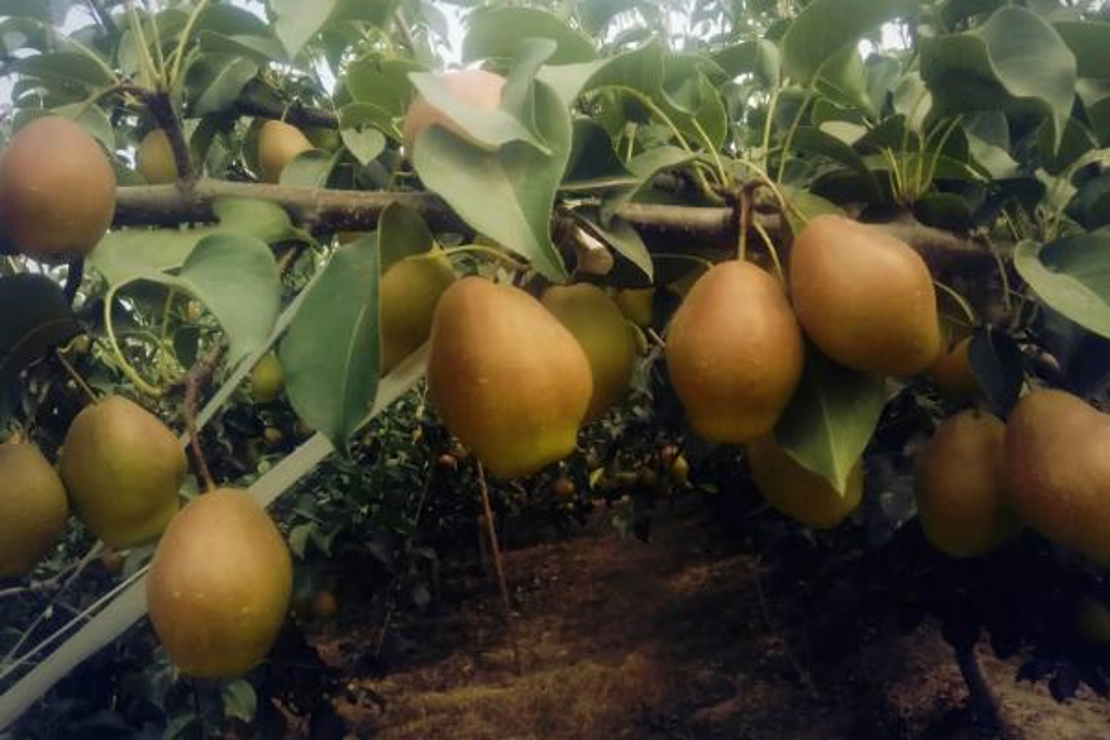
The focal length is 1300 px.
Looking through the camera, the green leaf near [335, 345] is about 23.3 inches away.
The pear near [505, 376] lies at roughly 23.6 inches from the camera.
Of the tree branch near [441, 217] and pixel [267, 111], the more distant from the viewpoint is pixel [267, 111].
Seen from the camera, pixel [0, 542] lies at a depth of 27.4 inches.
In camera coordinates, pixel [507, 332] has a depth of 23.7 inches.
Between pixel [746, 345] and the green leaf near [335, 345], the distance is 7.6 inches.
Measured from the camera, pixel [746, 345] is 24.4 inches away.
